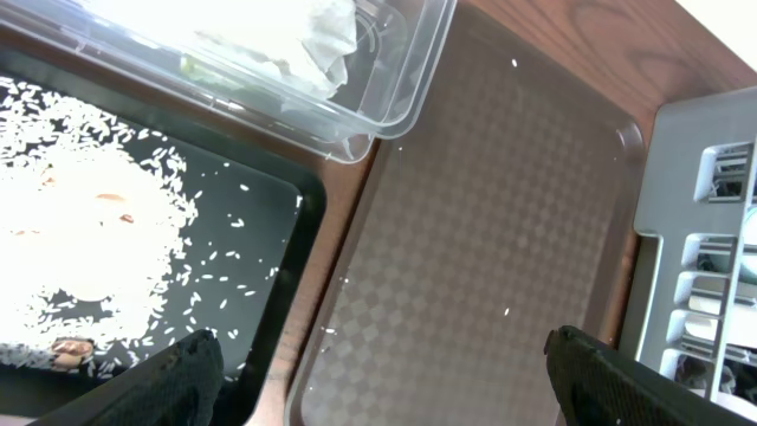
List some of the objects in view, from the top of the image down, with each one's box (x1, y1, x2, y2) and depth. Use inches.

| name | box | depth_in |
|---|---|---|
| clear plastic container | [0, 0, 457, 163] | 12.3 |
| white plastic bag | [79, 0, 356, 99] | 10.3 |
| brown checkered tray | [287, 6, 645, 426] | 14.6 |
| black tray | [0, 37, 325, 425] | 11.3 |

